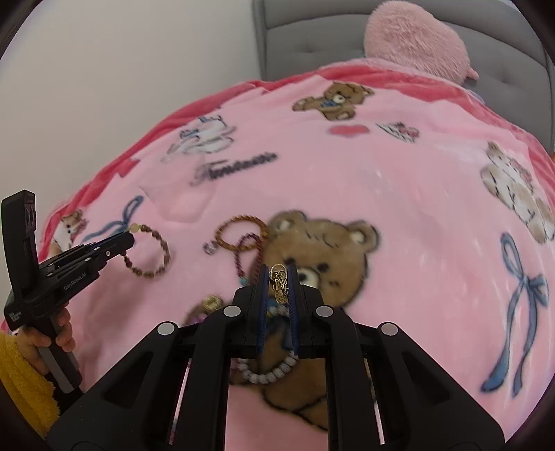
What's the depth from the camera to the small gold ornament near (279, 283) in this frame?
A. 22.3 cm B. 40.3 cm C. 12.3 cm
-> C
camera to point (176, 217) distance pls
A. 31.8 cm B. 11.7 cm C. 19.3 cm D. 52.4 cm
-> A
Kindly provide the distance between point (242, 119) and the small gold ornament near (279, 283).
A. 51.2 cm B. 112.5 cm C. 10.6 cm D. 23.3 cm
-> A
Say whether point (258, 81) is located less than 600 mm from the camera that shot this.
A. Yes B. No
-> B
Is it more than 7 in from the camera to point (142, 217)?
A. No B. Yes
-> B
